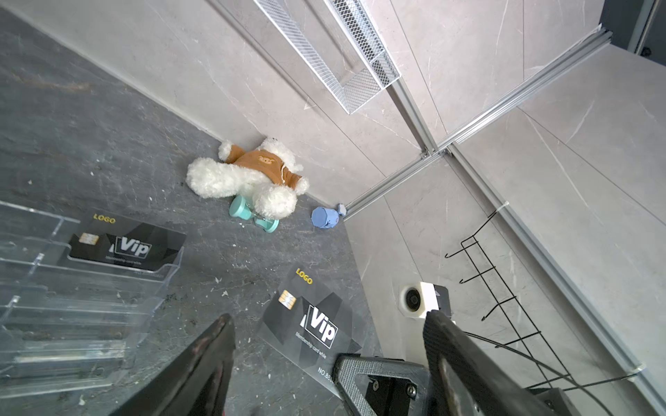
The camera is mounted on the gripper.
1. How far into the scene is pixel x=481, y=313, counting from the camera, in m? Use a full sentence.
The camera is separated from pixel x=481, y=313 by 0.610 m.
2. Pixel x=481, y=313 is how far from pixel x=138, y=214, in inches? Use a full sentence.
A straight line from pixel x=138, y=214 to pixel x=481, y=313 would be 30.4 in long.
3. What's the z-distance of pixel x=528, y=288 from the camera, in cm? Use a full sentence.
The depth of pixel x=528, y=288 is 57.2 cm.
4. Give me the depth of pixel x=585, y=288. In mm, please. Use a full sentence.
The range from the camera to pixel x=585, y=288 is 517 mm.
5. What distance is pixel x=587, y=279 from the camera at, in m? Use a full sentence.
In camera coordinates, pixel x=587, y=279 has a depth of 0.519 m.
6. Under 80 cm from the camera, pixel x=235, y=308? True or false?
True.
